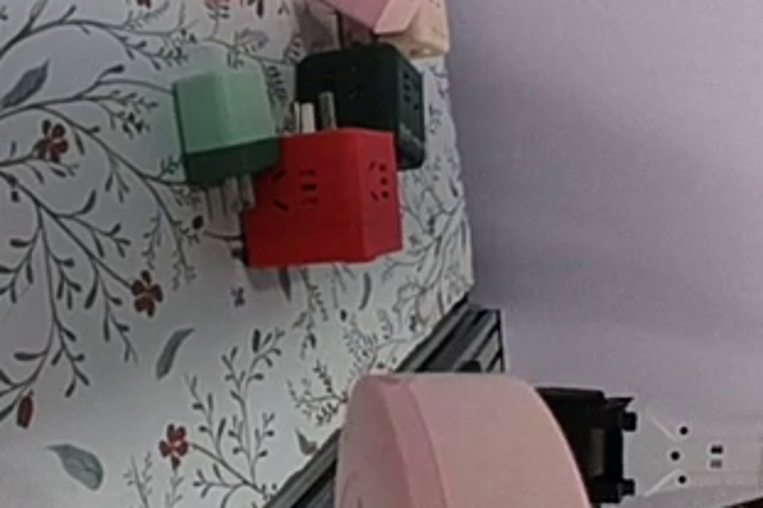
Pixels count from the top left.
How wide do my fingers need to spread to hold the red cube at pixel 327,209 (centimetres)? 6.9 centimetres
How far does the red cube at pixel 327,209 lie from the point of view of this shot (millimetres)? 368 millimetres
